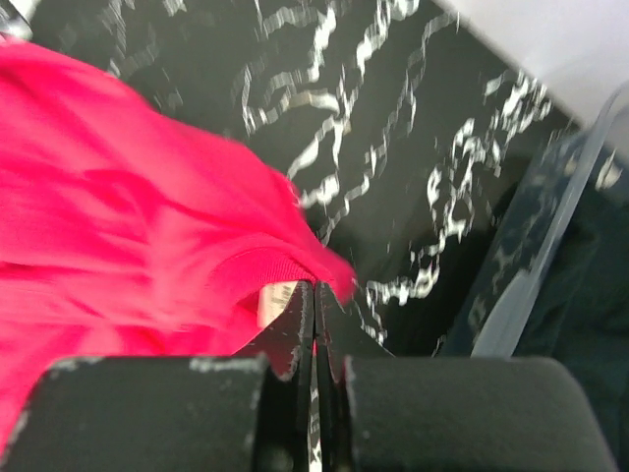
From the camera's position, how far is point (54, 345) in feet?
0.75

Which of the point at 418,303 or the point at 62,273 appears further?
the point at 418,303

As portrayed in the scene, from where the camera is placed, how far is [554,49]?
300 mm

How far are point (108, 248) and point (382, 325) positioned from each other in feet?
0.64

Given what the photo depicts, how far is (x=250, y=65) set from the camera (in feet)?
0.87

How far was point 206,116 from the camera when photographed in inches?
10.09

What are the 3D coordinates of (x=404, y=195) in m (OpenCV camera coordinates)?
(0.067, -0.035, 0.299)

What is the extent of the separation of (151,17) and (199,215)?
13.8 centimetres

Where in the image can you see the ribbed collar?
(256, 265)

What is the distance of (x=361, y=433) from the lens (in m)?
0.03

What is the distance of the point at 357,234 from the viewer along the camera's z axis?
287 mm

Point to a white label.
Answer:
(276,300)

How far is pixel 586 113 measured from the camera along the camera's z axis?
0.34 meters

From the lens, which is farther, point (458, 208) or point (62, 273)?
point (458, 208)

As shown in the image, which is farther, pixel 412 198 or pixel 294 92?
pixel 412 198

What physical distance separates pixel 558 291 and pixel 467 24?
0.23 metres

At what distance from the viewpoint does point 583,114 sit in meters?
0.34

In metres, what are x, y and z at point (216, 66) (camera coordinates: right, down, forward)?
(-0.069, -0.117, 0.258)
